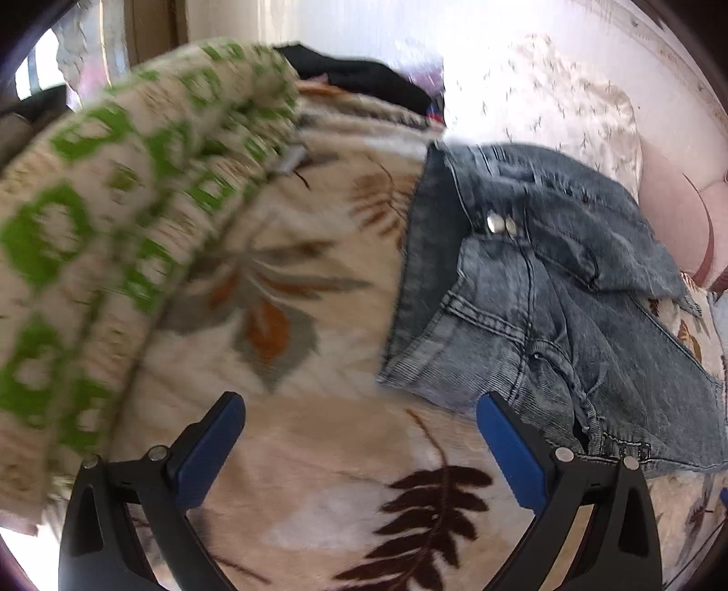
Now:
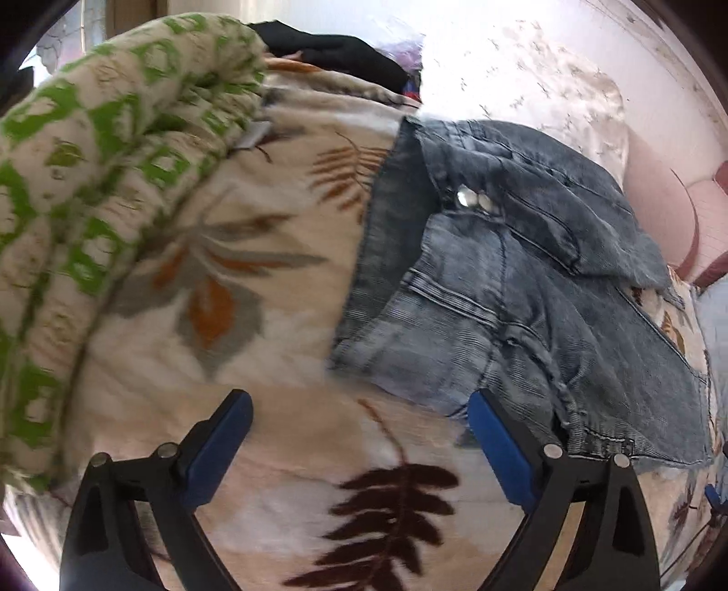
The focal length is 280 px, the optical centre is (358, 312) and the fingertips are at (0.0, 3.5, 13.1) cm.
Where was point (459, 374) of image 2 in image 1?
[494, 385]
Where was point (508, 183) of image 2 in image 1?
[531, 207]
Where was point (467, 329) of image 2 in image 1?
[499, 346]
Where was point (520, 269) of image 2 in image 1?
[544, 289]
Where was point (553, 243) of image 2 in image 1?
[574, 263]
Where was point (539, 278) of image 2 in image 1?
[561, 297]
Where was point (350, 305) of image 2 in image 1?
[396, 325]
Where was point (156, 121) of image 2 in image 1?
[202, 147]
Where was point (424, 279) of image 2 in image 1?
[460, 301]
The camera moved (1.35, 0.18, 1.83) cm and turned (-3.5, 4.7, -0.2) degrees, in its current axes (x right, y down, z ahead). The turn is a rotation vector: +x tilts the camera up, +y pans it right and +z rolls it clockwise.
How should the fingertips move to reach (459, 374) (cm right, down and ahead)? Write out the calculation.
In image 1: (494, 385)
Lens distortion: too large to triangulate
Depth ≈ 12.2 cm
Right of the camera ≈ 4.7 cm
Down from the camera ≈ 2.9 cm
From the fingertips = (right, down, depth) − fingertips = (4.7, 2.9, 12.2) − (0.0, 3.5, 13.1) = (4.7, -0.6, -0.9) cm
Between the fingers? maybe
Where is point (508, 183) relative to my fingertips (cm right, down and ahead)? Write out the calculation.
In image 1: (531, 207)
Lens distortion: too large to triangulate
Depth ≈ 19.0 cm
Right of the camera ≈ 12.4 cm
Down from the camera ≈ -10.7 cm
From the fingertips = (right, down, depth) − fingertips = (12.4, -10.7, 19.0) − (0.0, 3.5, 13.1) = (12.4, -14.2, 5.9) cm
Between the fingers? no
